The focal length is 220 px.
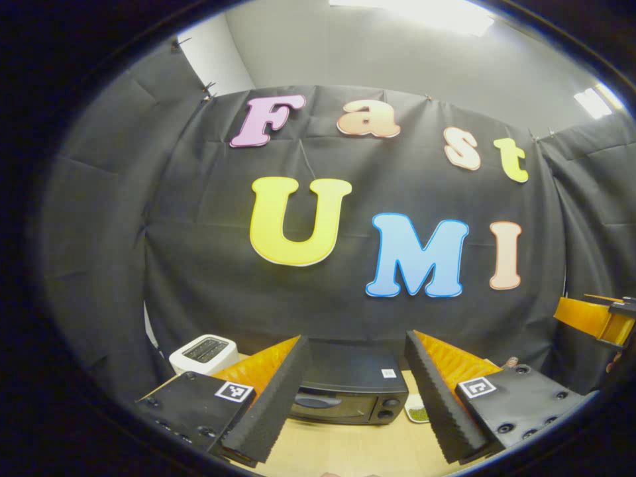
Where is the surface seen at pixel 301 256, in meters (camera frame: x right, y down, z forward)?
(-0.057, 0.071, 0.725)

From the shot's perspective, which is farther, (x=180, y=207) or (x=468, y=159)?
(x=180, y=207)

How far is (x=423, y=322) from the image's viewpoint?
26.17 inches

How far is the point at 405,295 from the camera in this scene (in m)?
0.68

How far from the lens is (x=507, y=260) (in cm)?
62.4

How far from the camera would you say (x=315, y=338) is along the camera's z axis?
2.321ft

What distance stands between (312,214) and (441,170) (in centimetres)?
53.4

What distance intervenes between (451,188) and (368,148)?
36.9cm

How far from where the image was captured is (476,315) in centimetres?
63.3

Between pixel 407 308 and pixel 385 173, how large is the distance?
56.8 centimetres

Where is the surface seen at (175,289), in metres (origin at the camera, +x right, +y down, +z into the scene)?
(-0.659, 0.247, 0.775)

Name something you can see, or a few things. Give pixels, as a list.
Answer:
- closed oven (347, 392)

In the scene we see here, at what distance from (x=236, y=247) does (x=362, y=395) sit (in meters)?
0.67

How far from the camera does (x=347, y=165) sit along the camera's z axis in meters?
0.73

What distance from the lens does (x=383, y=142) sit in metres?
0.71

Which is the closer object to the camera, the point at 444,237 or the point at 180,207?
the point at 444,237

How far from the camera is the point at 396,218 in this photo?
691 millimetres
